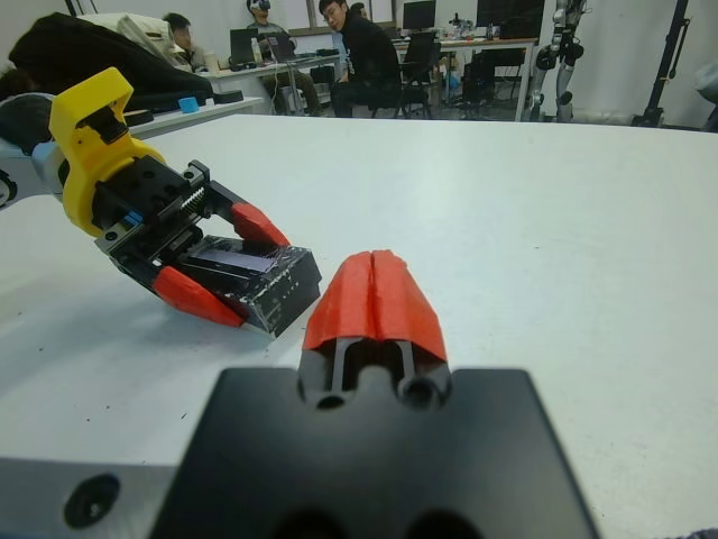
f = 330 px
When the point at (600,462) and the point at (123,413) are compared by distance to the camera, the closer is the point at (600,462).
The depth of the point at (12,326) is 226 mm.
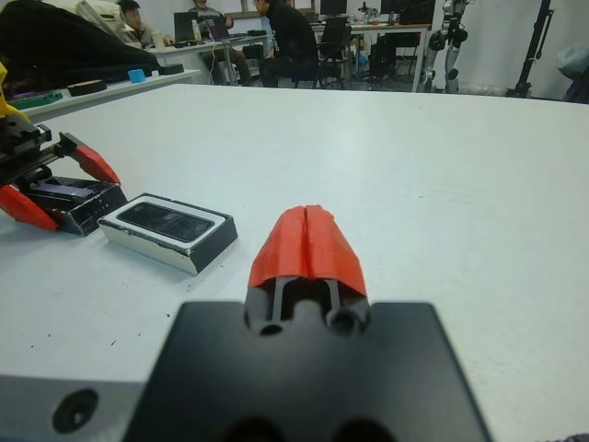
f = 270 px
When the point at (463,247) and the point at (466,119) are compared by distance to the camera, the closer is the point at (463,247).
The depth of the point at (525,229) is 213 mm.
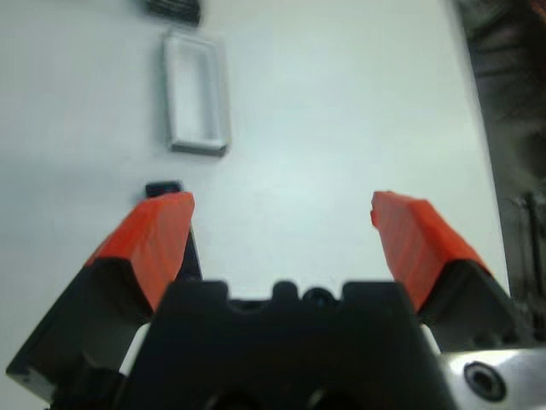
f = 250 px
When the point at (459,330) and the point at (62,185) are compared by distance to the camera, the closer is the point at (459,330).
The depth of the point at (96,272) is 67 mm.
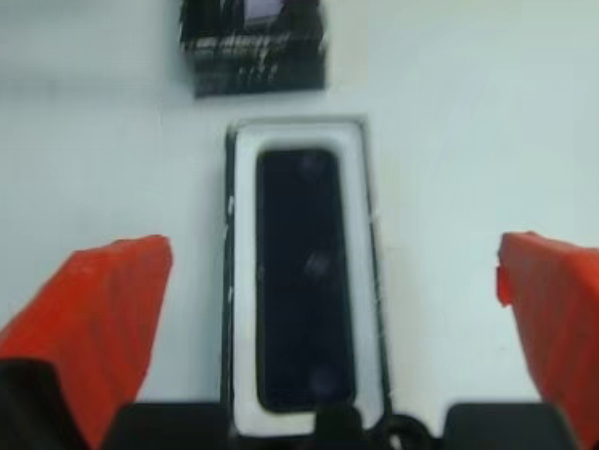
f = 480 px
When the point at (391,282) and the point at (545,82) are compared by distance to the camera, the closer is the point at (391,282).
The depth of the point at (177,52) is 218 mm.
